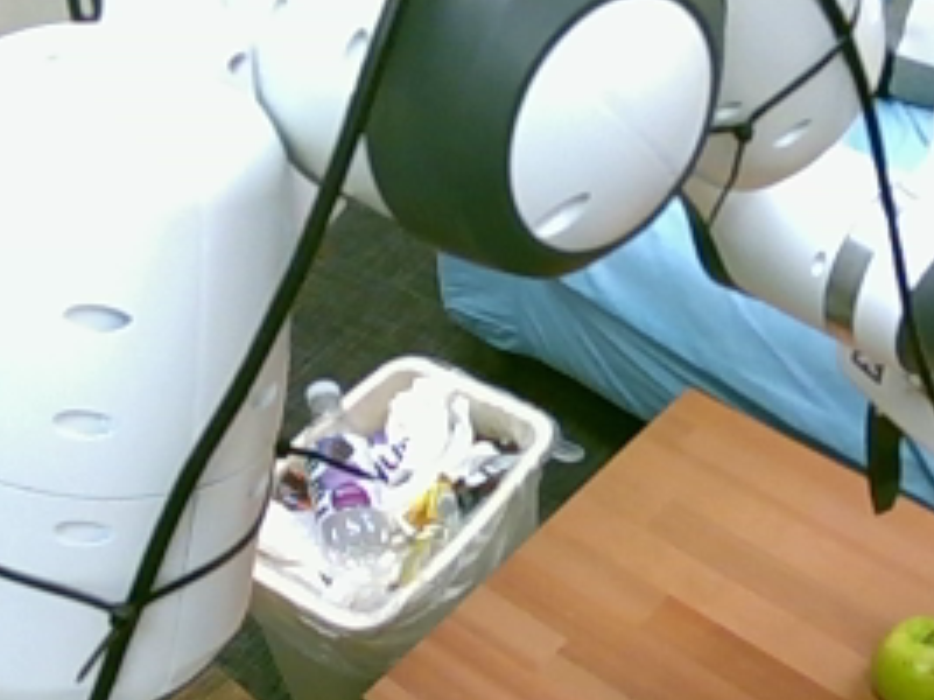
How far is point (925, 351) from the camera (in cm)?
71.2
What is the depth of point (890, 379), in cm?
90.6
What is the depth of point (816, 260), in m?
0.72
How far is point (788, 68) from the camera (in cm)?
50.4
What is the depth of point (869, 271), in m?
0.70
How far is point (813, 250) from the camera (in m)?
0.72
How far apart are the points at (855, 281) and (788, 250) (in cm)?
4.4
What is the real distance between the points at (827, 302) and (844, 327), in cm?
1.6
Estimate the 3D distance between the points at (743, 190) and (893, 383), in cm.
22.5
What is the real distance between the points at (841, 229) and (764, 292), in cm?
6.6
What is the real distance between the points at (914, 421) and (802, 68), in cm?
43.5
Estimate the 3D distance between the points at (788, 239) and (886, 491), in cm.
29.9
